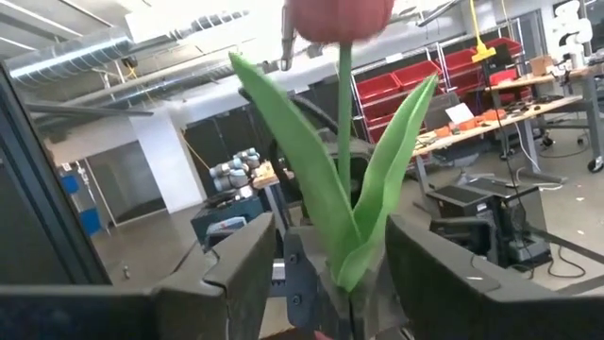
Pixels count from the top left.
Sweeping upward from the bottom border of the picture, would the thin green stem at <346, 56> be reached after the broad green leaf at <327, 206>?
=> Yes.
If a gradient fades the image to black at its top edge, which of the broad green leaf at <327, 206> or the thin green stem at <346, 56> would be dimmed more?
=> The thin green stem.
